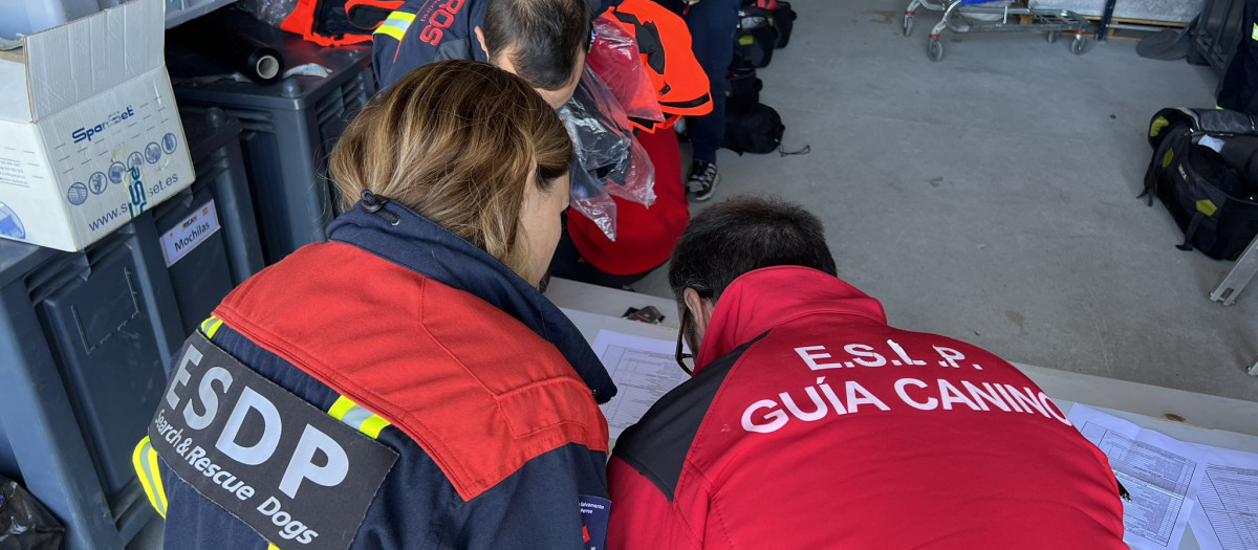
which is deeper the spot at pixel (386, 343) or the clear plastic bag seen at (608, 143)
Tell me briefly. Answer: Looks like the clear plastic bag seen at (608, 143).
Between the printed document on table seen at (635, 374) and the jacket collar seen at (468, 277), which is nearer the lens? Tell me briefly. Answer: The jacket collar, I think.
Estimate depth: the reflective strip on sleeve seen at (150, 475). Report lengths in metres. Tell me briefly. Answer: Close to 1.22 m.
